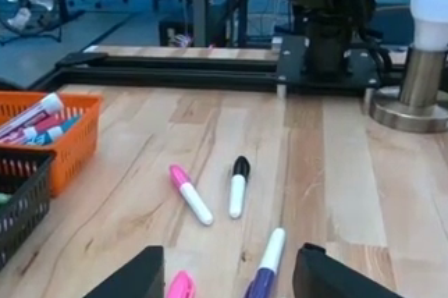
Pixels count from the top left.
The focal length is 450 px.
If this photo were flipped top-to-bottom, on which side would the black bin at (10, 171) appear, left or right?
left
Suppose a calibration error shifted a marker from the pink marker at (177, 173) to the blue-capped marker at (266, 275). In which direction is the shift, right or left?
right
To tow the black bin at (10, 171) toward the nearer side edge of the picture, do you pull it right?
no
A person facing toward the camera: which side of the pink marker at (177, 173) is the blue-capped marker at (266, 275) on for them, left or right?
left
